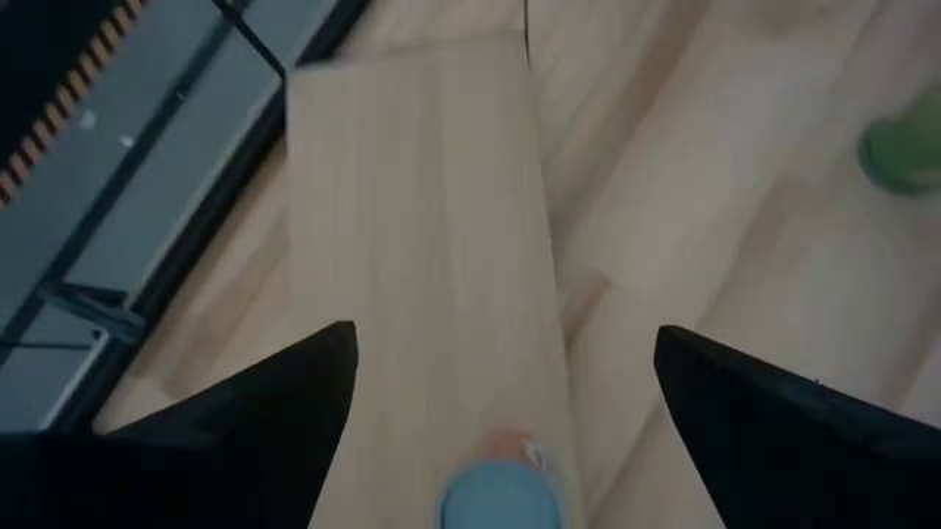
### Approach-axis distance from fingertips to the green-labelled can at x=900, y=144, please.
a) 0.674 meters
b) 0.402 meters
c) 0.240 meters
c)

### lateral/vertical alignment correction for the green-labelled can at x=900, y=144
a) right by 0.284 meters, up by 0.025 meters
b) left by 0.284 meters, up by 0.025 meters
c) left by 0.284 meters, down by 0.025 meters
d) right by 0.284 meters, down by 0.025 meters
a)

